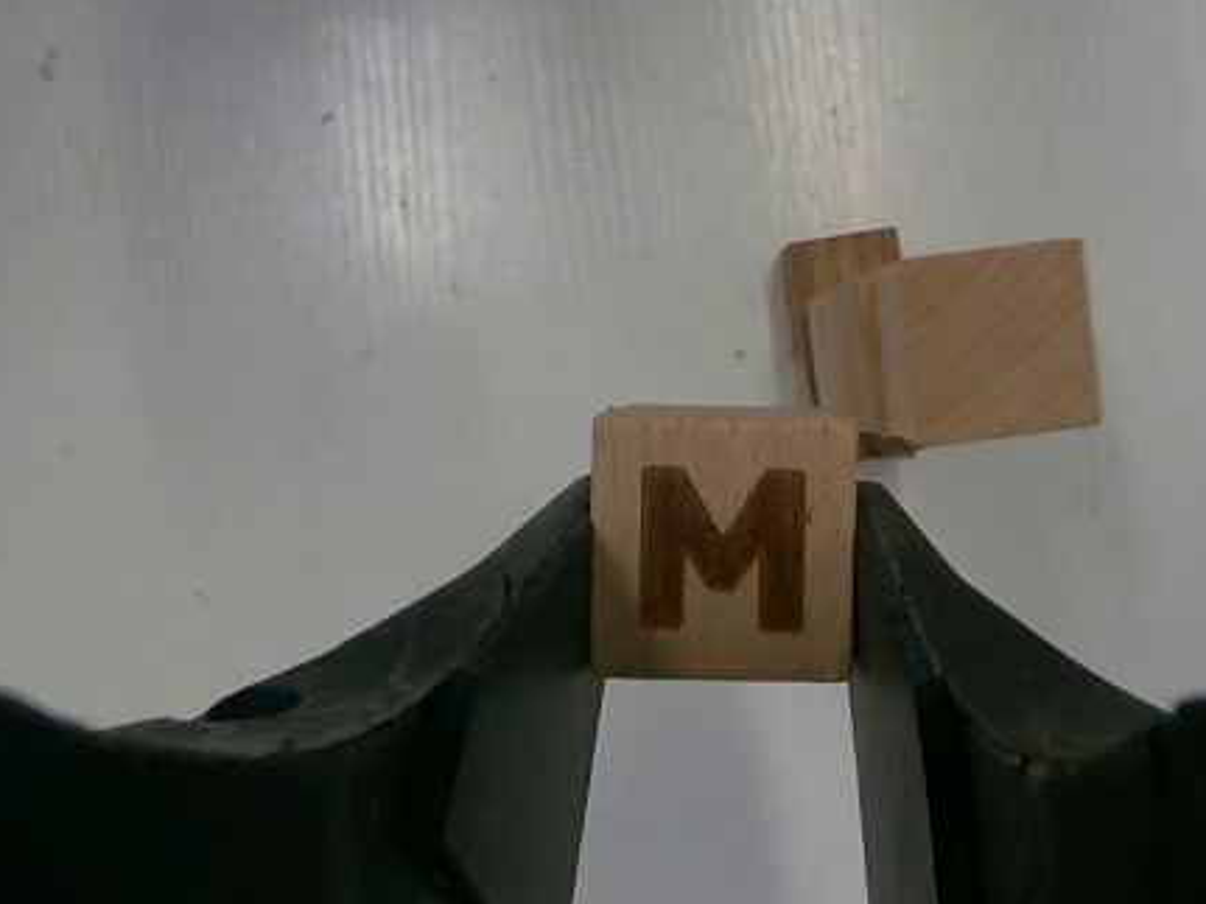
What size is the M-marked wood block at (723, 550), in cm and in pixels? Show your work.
Real span: about 3.0 cm
Opposite edges: (723, 410), (723, 678)
Span in the image = 678 - 410 = 268 px
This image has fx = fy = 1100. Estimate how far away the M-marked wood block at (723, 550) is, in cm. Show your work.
Distance from the camera = focal length * real span / span in the image = 1100 * 3.0 / 268 = 12.3 cm
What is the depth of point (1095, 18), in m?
0.333
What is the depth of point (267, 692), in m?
0.078
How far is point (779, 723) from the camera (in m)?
0.336
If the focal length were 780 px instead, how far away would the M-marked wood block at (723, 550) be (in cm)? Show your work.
Distance from the camera = focal length * real span / span in the image = 780 * 3.0 / 268 = 8.7 cm
